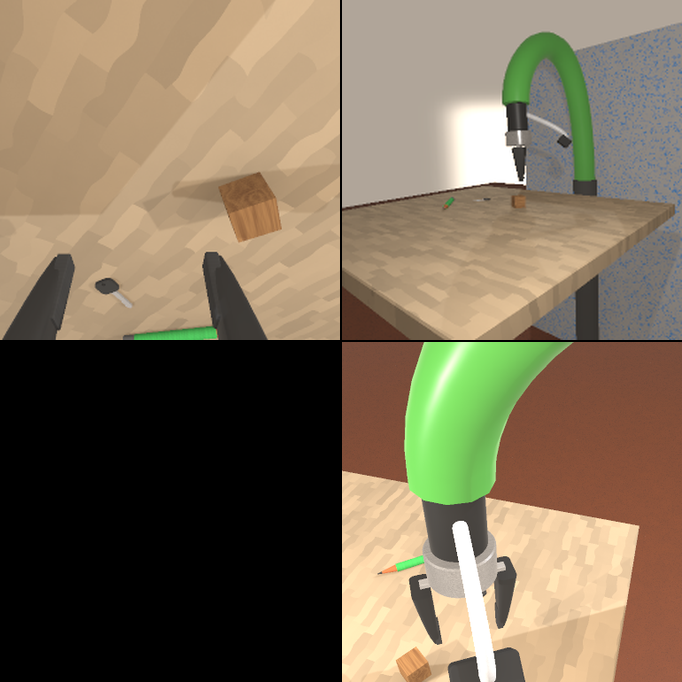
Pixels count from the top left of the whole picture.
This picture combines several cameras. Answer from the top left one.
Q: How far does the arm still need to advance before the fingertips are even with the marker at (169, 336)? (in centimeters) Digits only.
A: 4.5
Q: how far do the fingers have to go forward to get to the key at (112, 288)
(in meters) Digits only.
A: 0.054
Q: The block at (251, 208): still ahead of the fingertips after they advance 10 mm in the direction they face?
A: Yes.
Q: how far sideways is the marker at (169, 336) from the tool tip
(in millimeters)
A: 27 to the right
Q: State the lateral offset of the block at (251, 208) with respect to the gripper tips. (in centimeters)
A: 6.9 to the right
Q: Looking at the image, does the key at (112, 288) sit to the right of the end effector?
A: No.
